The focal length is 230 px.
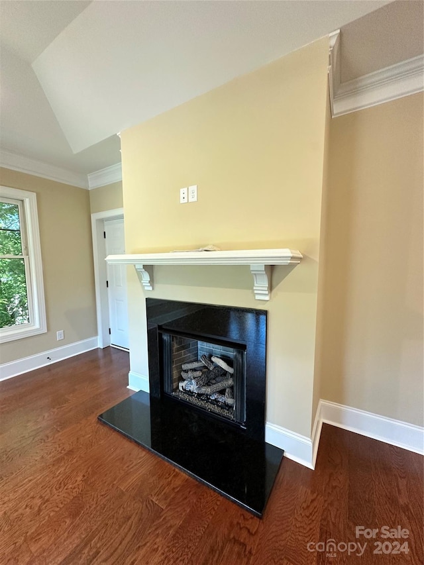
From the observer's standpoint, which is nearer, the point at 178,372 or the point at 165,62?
the point at 165,62

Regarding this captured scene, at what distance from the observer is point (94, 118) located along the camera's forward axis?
6.71 ft

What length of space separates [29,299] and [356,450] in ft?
11.8

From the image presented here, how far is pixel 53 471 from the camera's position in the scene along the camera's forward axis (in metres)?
1.44

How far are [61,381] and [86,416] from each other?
0.83m

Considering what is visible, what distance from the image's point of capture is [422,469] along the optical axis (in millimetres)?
1425

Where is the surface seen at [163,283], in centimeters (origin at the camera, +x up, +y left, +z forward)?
(-1, 42, 198)

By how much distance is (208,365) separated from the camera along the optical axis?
6.72 feet

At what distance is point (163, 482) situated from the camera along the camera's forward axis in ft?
4.47

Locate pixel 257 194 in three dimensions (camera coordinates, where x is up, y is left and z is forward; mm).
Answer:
(564, -291, 1480)

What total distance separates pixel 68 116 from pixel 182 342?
2.32m

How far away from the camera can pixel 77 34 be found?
4.95 ft

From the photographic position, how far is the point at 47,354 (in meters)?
2.95

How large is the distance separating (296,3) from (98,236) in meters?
3.05

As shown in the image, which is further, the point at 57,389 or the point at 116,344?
the point at 116,344

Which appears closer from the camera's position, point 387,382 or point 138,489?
point 138,489

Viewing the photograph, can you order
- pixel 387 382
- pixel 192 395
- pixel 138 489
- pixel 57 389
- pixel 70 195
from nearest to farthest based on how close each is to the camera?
1. pixel 138 489
2. pixel 387 382
3. pixel 192 395
4. pixel 57 389
5. pixel 70 195

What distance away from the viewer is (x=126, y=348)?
11.0 ft

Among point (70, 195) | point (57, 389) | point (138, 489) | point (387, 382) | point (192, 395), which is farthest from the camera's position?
point (70, 195)

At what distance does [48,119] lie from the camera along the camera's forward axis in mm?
2172

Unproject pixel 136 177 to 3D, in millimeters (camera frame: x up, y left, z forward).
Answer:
(917, 659, 2025)

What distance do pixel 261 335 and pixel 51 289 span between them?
9.22ft

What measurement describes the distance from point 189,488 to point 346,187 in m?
2.19
